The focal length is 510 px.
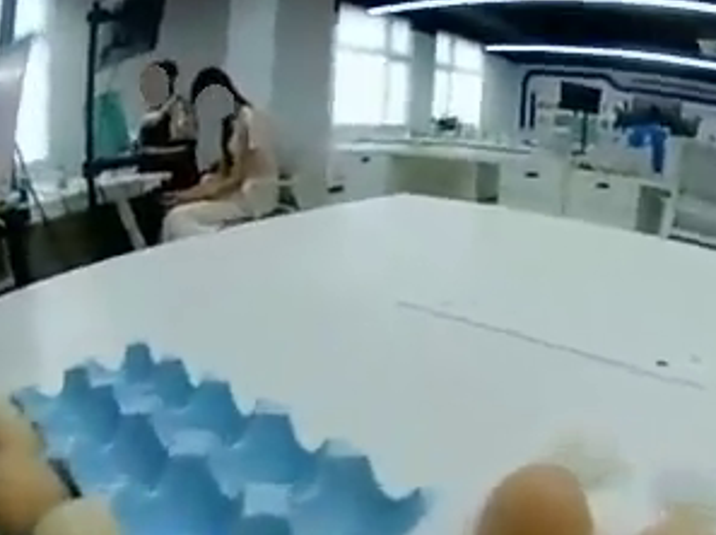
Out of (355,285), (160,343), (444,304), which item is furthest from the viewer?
(355,285)

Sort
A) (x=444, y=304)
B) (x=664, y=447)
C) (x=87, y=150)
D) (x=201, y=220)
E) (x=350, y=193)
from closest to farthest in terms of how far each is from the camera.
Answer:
(x=664, y=447) → (x=444, y=304) → (x=87, y=150) → (x=201, y=220) → (x=350, y=193)

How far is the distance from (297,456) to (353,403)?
0.282 feet

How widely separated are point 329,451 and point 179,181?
7.701ft

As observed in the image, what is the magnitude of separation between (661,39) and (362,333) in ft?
21.225

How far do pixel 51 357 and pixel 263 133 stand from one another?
6.510 ft

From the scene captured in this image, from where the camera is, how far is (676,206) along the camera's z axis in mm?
2020

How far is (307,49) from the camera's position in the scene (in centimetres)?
420.9

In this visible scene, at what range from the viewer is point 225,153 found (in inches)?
89.86

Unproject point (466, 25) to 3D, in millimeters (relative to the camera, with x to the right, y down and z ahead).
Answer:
(1239, -3239, 6041)

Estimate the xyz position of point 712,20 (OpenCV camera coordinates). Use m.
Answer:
(3.657, -3.014, 4.162)

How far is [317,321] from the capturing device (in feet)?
1.387

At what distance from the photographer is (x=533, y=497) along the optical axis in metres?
0.141

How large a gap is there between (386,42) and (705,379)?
614.8 centimetres

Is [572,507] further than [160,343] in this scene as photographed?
No

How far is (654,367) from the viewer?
322 millimetres

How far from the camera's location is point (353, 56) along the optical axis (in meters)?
5.516

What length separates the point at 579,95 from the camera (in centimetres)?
501.0

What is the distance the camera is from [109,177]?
1952mm

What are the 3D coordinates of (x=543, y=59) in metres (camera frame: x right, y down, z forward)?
(2.314, -2.905, 6.107)

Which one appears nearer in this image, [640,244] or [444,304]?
[444,304]

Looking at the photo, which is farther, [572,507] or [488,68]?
[488,68]

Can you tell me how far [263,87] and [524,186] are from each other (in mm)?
2475
